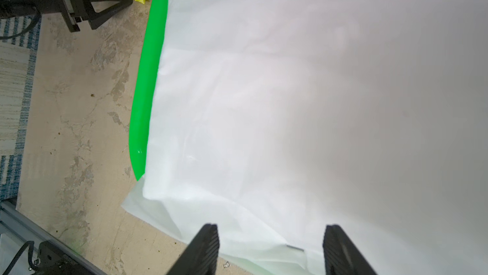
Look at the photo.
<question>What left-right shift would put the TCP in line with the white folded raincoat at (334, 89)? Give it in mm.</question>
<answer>38 mm right</answer>
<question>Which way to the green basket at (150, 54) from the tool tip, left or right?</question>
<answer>left</answer>
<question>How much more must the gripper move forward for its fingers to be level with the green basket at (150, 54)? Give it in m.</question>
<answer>0.156 m</answer>
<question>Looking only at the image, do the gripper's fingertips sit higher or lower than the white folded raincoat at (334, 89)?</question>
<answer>lower</answer>
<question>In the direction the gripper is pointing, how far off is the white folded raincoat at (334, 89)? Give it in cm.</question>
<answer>6.5 cm</answer>
